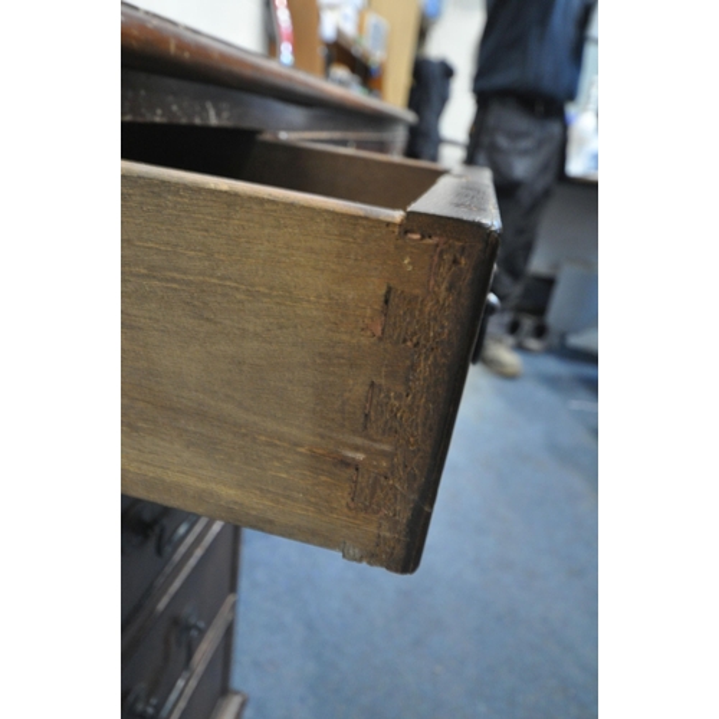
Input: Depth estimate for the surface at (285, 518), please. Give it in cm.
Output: 51.0 cm
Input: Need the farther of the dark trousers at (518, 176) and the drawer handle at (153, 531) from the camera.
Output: the dark trousers
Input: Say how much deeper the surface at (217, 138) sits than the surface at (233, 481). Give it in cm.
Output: 38.7 cm
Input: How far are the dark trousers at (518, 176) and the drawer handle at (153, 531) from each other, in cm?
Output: 194.5 cm
